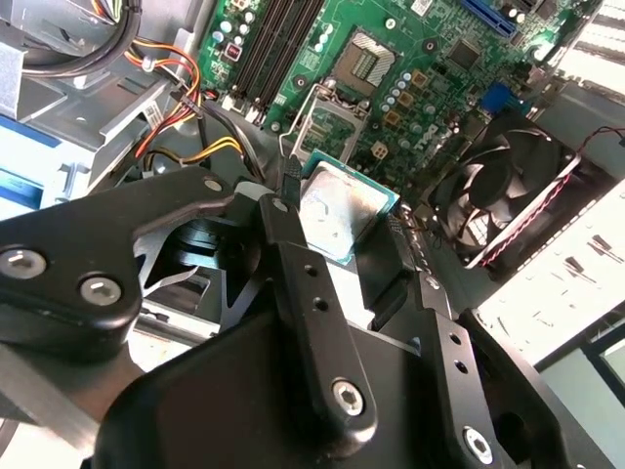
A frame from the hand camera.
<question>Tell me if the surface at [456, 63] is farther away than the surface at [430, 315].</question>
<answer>Yes.</answer>
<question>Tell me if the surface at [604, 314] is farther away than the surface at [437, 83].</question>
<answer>Yes.</answer>
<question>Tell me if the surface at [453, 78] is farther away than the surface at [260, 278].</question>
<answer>Yes.</answer>
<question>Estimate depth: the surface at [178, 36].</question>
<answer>299 millimetres.</answer>
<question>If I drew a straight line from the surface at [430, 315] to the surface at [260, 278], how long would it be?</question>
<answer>46 millimetres.</answer>
